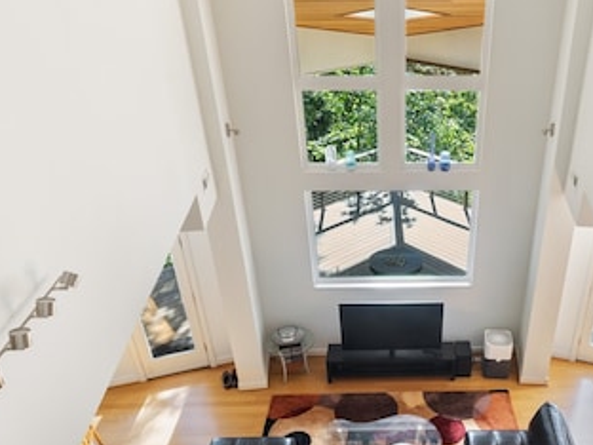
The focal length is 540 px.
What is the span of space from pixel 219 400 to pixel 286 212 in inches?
91.1

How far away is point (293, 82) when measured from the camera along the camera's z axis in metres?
5.55

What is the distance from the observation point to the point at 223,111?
5.45 m

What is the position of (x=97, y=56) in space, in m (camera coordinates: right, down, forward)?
(-0.93, -0.79, 3.00)

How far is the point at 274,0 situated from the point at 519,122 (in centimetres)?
260

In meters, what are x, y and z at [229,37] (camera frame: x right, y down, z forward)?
(-0.55, -1.67, 5.40)

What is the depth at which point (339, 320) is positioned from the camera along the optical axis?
22.0 ft

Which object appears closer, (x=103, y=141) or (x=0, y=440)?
(x=0, y=440)

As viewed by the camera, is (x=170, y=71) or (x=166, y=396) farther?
(x=166, y=396)

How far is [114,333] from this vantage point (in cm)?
293

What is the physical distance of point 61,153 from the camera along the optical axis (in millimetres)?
2578

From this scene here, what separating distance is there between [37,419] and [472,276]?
5.08 metres

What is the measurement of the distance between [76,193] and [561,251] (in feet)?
15.3

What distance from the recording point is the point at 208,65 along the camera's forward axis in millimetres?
4902

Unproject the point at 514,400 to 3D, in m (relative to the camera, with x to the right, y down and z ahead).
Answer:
(2.53, 2.07, 5.85)

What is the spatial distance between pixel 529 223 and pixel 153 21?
4.16 meters

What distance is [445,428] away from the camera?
557cm

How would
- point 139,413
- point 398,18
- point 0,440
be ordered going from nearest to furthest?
point 0,440 → point 398,18 → point 139,413

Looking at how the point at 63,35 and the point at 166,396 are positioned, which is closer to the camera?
the point at 63,35

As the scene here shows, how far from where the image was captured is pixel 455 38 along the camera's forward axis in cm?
539

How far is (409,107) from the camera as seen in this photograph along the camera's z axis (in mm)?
5677

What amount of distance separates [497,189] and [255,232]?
2741mm

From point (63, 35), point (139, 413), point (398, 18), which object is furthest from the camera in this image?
point (139, 413)
